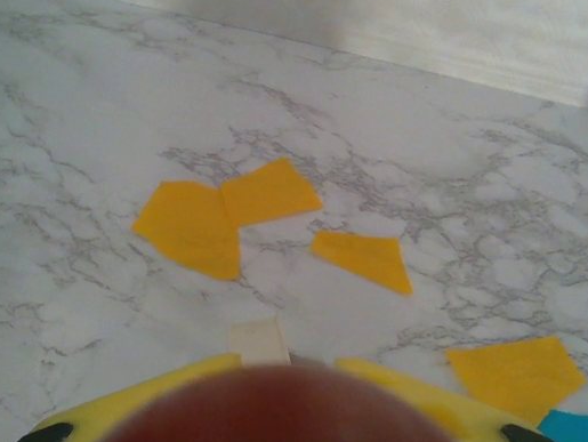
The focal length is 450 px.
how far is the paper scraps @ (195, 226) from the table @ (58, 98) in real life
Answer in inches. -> 6.2 in.
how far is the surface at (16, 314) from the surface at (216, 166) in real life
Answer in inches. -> 6.0 in.
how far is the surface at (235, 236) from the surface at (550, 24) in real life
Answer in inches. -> 11.9 in.
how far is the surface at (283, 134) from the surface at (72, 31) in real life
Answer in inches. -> 8.4 in.
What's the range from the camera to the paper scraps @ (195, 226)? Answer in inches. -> 11.3 in.
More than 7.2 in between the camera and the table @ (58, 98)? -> Yep.
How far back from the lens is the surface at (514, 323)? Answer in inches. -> 11.0 in.
